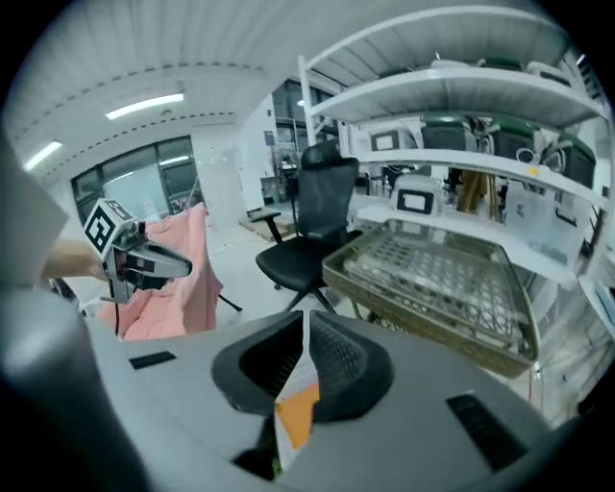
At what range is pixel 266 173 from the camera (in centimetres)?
401.4

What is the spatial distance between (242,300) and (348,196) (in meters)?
1.26

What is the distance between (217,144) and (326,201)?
390.4 centimetres

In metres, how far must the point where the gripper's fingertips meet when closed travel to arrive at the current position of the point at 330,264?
0.35

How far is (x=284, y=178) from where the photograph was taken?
4.40 metres

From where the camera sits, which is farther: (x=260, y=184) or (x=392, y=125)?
(x=260, y=184)

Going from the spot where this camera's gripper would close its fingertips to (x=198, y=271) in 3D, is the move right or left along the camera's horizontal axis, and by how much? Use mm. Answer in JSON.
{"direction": "left", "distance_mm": 535}

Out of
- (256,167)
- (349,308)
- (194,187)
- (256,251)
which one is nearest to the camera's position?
(349,308)

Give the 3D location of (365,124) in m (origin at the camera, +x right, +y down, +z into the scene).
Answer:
(0.575, -1.178, 1.141)

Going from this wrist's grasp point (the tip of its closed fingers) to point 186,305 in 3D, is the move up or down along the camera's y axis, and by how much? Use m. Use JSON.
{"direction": "down", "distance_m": 0.209}

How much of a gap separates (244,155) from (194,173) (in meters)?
1.44

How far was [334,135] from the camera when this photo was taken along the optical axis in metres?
5.69

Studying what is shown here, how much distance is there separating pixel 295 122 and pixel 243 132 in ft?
7.14

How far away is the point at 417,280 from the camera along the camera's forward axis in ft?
1.10

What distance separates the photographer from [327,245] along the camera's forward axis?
3.255 ft

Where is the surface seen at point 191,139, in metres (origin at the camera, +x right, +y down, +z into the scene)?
(-2.856, -2.565, 2.554)

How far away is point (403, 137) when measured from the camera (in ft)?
2.27

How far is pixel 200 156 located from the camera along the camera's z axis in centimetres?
252.5

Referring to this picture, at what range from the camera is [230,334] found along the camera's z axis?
0.221 ft

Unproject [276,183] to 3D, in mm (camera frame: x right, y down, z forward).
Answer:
(-961, -1869, 4242)

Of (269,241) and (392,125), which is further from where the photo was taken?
(269,241)

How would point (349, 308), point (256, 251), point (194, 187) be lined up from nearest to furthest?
point (349, 308) < point (256, 251) < point (194, 187)

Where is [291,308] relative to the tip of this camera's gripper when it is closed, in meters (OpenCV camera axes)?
(-0.107, 0.421, 0.888)

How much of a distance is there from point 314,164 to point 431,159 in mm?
721

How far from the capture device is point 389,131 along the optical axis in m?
0.73

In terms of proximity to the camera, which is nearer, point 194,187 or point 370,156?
point 370,156

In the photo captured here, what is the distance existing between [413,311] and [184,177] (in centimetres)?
472.9
